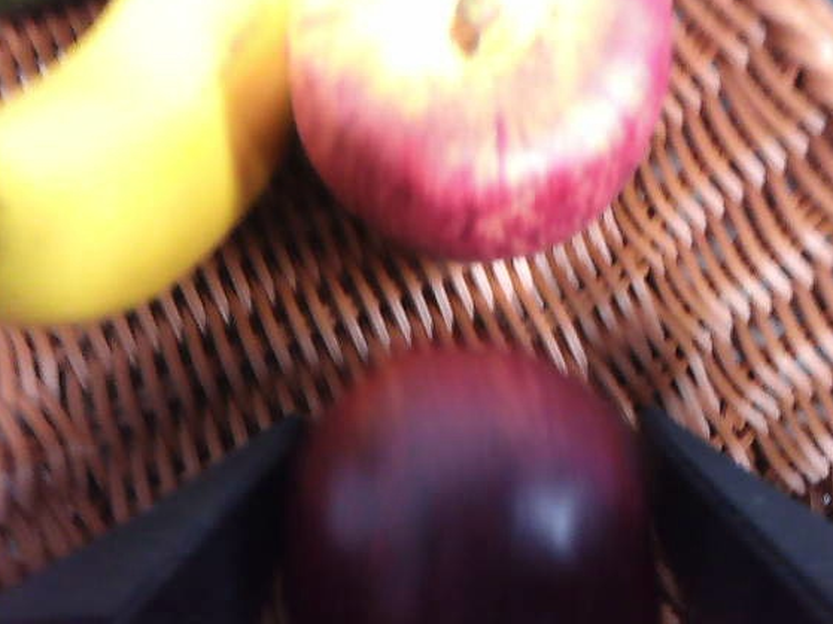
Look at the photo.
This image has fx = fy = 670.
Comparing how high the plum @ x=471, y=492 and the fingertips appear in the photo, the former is lower.
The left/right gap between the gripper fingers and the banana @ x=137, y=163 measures 5.3 centimeters left.
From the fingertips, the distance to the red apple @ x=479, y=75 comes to 6.2 centimeters.
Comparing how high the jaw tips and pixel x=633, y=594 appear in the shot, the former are higher.
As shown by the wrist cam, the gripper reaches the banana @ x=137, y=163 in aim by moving up.
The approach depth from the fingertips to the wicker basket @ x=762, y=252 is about 2.4 centimeters.
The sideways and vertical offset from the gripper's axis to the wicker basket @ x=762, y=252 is 5.7 centimeters right and 2.6 centimeters up.
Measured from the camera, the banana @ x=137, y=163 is 10.5 centimeters away.
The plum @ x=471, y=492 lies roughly 3.9 centimeters from the fingertips.
